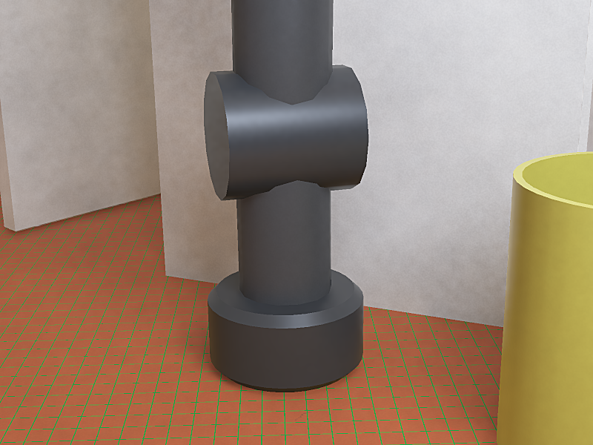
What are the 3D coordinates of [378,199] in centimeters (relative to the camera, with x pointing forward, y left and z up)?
(43.8, -4.0, 1.1)

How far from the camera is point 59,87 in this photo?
0.576 m

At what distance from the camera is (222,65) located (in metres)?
0.451

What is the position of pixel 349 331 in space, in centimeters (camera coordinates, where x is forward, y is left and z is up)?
(37.3, -2.2, -4.6)

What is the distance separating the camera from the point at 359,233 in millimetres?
447

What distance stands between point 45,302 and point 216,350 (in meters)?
0.131

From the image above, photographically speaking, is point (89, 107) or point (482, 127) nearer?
point (482, 127)

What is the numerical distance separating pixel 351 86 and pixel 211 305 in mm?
110

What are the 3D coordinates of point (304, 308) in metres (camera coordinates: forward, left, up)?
(0.367, -0.003, -0.036)

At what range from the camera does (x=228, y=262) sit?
1.585 feet

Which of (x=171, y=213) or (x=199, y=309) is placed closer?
(x=199, y=309)

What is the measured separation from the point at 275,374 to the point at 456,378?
79 millimetres

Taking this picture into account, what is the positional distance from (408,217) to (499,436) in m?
0.135

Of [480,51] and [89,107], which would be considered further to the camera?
[89,107]

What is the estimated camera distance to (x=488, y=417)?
350mm

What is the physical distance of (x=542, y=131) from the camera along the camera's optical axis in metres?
0.397

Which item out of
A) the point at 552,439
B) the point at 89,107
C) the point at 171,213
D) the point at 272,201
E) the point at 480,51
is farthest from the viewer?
the point at 89,107

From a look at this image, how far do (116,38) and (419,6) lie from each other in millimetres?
267

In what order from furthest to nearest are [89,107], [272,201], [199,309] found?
[89,107] > [199,309] > [272,201]

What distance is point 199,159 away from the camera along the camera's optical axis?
1.548 ft

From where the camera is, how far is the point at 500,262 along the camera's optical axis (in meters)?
0.422

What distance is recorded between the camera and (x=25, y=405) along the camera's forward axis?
36.4cm

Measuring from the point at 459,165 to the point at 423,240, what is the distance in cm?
4.3
